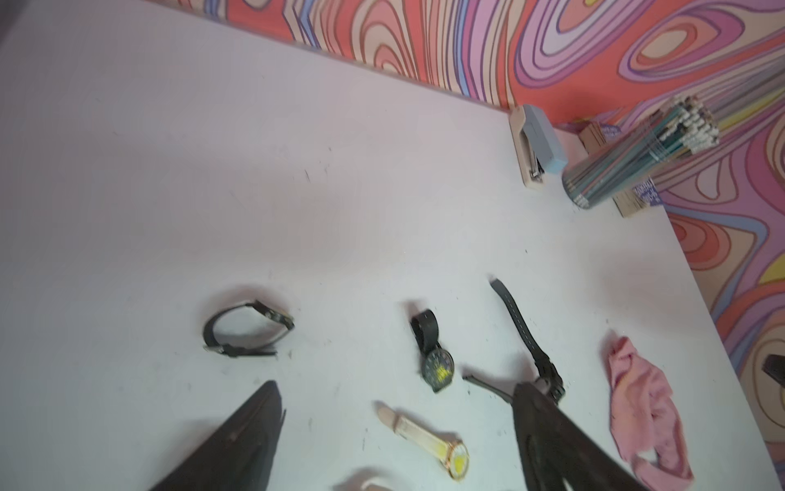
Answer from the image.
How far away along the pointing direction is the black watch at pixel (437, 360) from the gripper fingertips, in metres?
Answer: 0.158 m
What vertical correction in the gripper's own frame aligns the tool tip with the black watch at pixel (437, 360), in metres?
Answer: Down by 0.164 m
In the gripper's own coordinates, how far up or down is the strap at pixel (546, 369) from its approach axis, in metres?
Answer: Down by 0.195 m
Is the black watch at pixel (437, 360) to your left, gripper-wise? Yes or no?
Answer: No
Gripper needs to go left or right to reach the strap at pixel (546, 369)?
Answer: Right
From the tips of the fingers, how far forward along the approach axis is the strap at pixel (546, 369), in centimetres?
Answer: 17.2 cm
